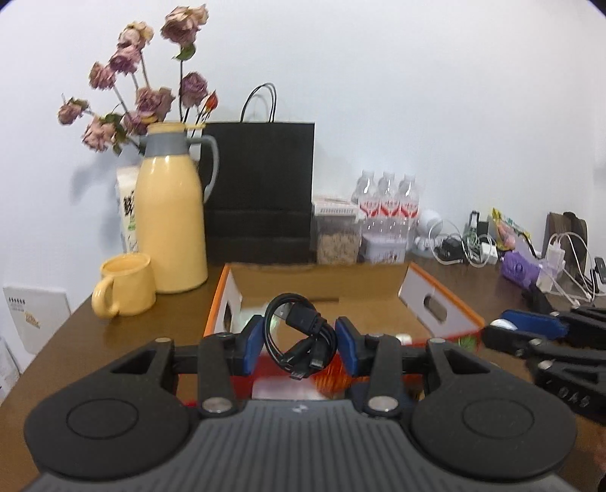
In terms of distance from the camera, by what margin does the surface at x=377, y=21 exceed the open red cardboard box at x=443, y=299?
by 199 millimeters
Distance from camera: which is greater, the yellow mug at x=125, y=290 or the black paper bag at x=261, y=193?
The black paper bag is more distant.
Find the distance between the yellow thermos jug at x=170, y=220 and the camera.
I'd say 454 millimeters.
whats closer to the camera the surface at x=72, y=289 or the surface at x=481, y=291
the surface at x=481, y=291
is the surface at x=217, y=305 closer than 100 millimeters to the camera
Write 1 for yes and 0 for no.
0
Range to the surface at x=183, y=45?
It's roughly 359 millimeters from the lens.
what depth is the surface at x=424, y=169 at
I'd say 746 millimeters.
